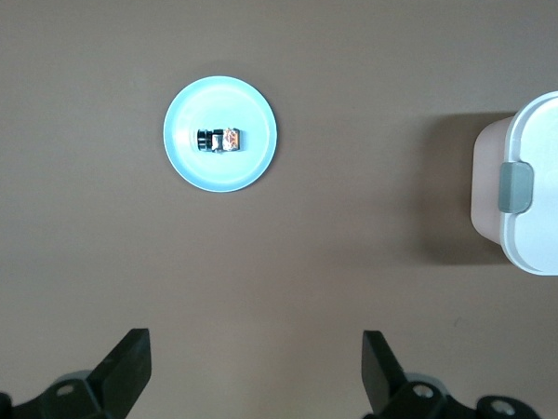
Prompt: How much distance separates the camera from point (486, 415)? (in cm) Format: JSON
Response: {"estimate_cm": 9.3}

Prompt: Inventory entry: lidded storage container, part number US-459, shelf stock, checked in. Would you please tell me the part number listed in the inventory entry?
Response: The listed part number is US-459.

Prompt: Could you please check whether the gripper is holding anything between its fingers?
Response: No, the space between the gripper's fingers is empty.

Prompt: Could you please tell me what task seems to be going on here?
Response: A robot appears to be getting ready to handle some tabletop items, though the exact task isn't clear.

Prompt: Compute the depth of the small blue plate @ (250, 162) in camera coordinates. (in cm) Format: JSON
Response: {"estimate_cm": 60.7}

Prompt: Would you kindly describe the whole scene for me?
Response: The view looks down on a plain grey-brown surface with a round light blue plate holding a small dark object with a printed label. A pale container with a lid and a grey latch is partly visible at the right edge. Two black gripper fingers reach in from the bottom corners.

Prompt: How much distance lies between the small blue plate @ (250, 162) and the white box @ (540, 186), point to point? (in cm) Format: JSON
Response: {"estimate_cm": 41.5}

